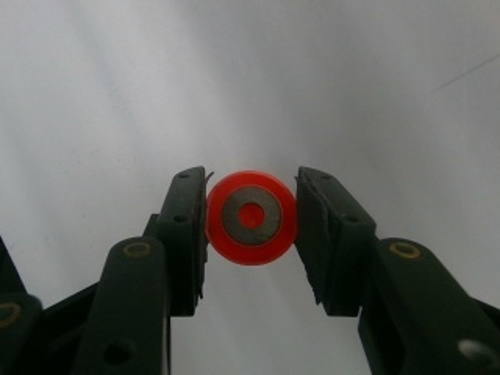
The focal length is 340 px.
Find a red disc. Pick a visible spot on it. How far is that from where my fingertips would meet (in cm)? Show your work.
Where the fingertips would meet: pixel (251, 207), depth: about 11.2 cm
Red disc: pixel (246, 253), depth: about 8.5 cm
Ahead = object depth - fingertip depth = 8.5 - 11.2 = -2.7 cm
Right of the fingertips: about -0.3 cm
Down from the fingertips: about 1.0 cm
Distance = sqrt(ahead^2 + right^2 + down^2) = sqrt((-2.7)^2 + (-0.3)^2 + 1.0^2) = 2.9 cm
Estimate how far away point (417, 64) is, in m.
0.155
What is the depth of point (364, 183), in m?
0.154
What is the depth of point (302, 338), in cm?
15.4
